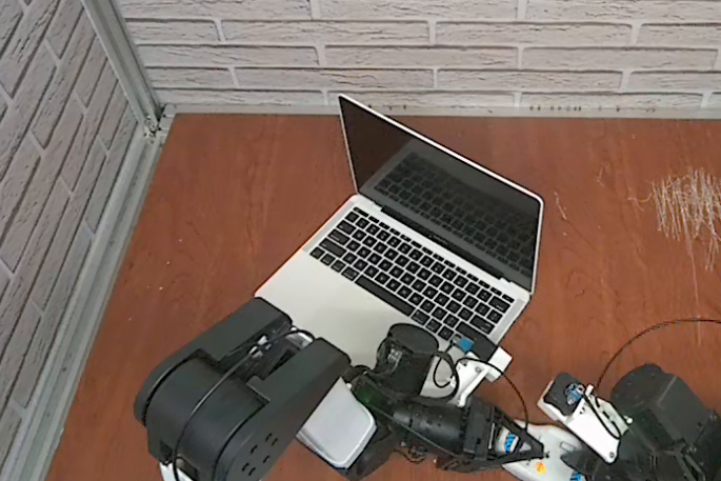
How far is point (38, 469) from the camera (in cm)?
89.3
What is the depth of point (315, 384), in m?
0.546
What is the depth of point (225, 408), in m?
0.513
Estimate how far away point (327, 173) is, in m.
1.157
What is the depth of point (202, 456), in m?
0.502
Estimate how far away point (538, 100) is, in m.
1.259
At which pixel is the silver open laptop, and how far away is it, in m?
(432, 237), 1.067 m
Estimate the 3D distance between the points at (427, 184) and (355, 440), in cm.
47.4
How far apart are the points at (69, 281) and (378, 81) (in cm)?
53.3
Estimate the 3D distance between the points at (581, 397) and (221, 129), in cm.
75.9
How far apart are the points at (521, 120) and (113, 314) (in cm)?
66.4
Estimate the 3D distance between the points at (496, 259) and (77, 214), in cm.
58.8
